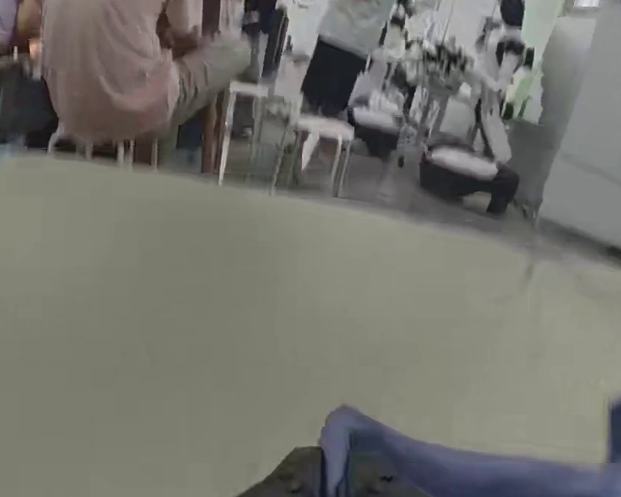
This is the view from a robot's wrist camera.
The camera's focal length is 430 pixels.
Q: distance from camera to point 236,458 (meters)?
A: 0.324 meters, roughly.
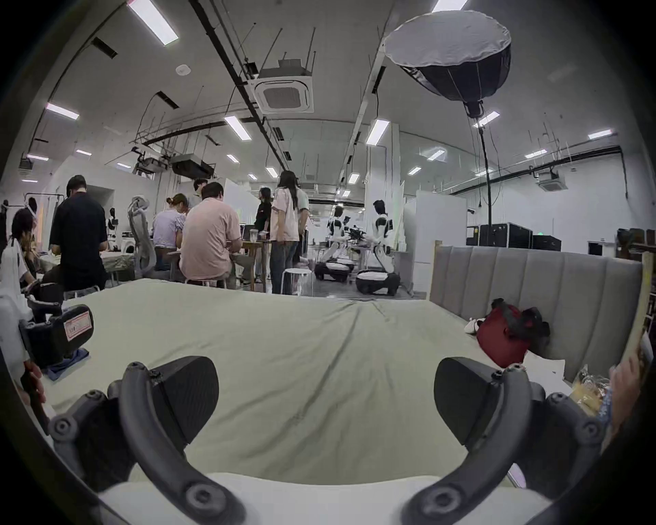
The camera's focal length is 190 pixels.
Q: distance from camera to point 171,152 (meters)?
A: 4.751 meters, roughly.
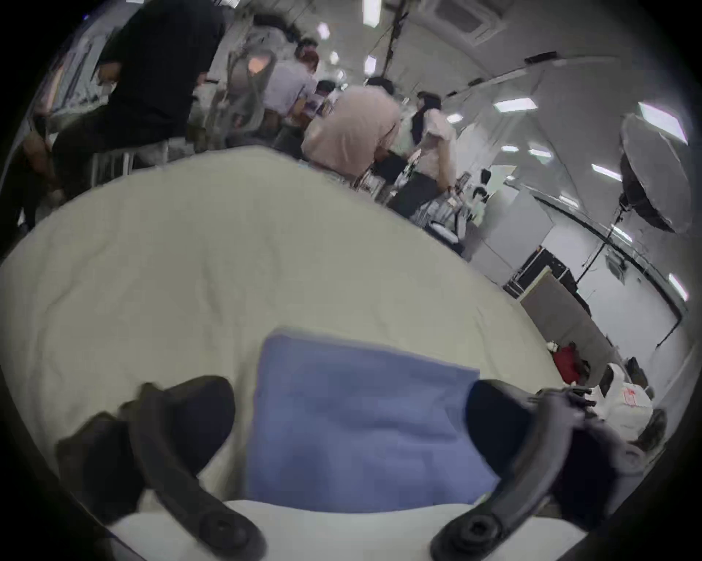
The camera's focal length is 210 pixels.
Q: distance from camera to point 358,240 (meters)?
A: 0.453 meters, roughly.
